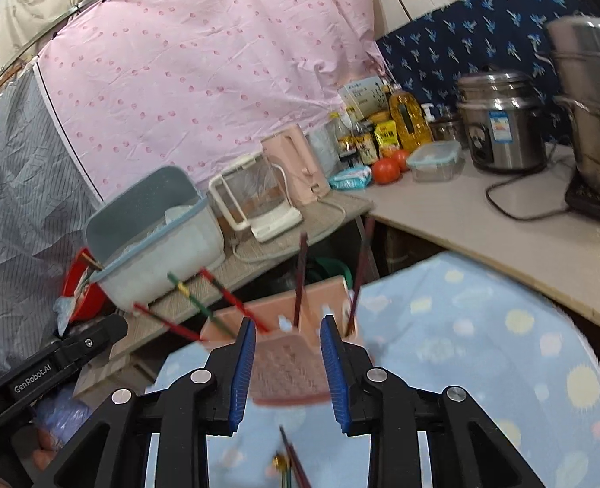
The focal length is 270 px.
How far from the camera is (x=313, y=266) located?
821 mm

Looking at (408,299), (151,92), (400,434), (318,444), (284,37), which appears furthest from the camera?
(284,37)

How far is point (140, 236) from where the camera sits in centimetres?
80.2

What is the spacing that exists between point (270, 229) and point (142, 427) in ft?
2.15

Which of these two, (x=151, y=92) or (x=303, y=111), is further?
(x=303, y=111)

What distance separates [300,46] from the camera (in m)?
0.85

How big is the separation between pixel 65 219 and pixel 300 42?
3.667 ft

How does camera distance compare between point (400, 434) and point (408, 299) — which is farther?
point (408, 299)

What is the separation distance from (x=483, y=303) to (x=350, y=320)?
22.3 centimetres

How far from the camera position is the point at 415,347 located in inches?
12.82

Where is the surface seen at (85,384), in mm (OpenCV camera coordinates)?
(-725, 465, 592)

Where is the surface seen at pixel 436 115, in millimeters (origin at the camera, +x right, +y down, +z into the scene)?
(560, -528, 901)

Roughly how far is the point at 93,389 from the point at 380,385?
955mm

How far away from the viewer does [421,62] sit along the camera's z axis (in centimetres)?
80.8

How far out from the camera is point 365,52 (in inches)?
36.24

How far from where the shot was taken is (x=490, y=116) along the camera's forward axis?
459 mm

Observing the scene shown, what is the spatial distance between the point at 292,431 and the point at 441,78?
1166 millimetres

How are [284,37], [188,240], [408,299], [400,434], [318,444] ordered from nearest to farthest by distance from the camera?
1. [400,434]
2. [318,444]
3. [408,299]
4. [188,240]
5. [284,37]

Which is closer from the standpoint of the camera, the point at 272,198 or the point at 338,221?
the point at 338,221

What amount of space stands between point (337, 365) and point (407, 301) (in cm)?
36.7

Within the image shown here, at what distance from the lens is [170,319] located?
0.56 metres

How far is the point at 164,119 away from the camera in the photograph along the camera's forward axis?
742 millimetres

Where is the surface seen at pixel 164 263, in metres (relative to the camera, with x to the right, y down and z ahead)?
(-0.347, 0.045, 0.625)
